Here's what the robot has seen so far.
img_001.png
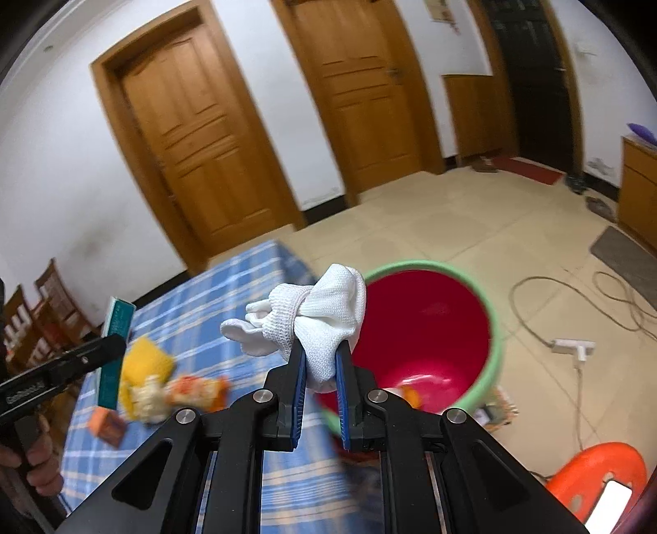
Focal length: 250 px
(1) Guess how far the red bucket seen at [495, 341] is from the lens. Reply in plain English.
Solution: Estimated at 8.0 in.
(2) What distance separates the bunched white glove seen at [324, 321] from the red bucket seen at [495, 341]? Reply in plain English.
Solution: Just about 7.6 in.
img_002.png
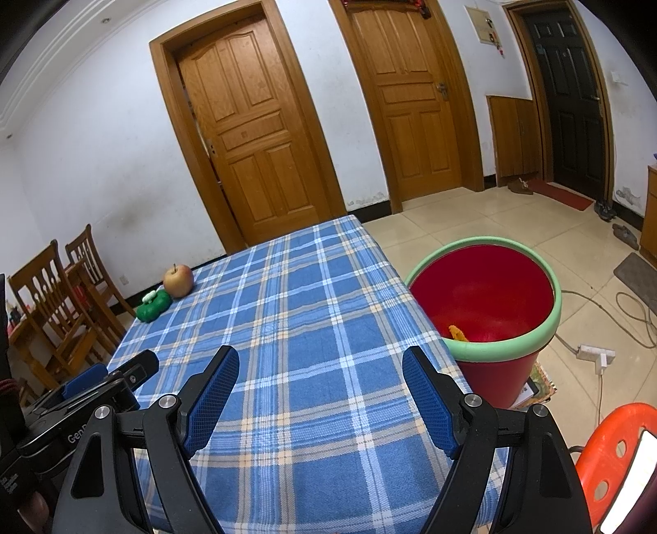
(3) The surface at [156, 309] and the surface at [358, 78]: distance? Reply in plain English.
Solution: It's about 71.8 in.
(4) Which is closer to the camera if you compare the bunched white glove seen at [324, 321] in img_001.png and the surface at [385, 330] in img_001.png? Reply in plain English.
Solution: Pretty sure it's the bunched white glove seen at [324, 321] in img_001.png.
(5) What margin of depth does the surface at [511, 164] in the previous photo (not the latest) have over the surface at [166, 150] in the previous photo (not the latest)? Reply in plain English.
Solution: I'd say 9.0 in.
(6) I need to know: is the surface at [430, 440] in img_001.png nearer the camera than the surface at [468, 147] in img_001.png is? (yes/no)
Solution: yes
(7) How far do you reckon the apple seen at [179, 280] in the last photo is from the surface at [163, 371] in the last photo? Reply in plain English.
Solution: Around 8.5 in.
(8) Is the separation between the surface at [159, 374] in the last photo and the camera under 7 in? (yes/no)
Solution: no
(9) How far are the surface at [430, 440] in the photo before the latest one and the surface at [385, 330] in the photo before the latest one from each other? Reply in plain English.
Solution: Around 13.9 in.
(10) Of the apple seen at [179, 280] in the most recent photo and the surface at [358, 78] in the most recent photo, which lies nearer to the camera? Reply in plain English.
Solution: The apple seen at [179, 280] in the most recent photo is closer.
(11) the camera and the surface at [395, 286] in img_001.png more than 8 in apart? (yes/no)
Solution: yes
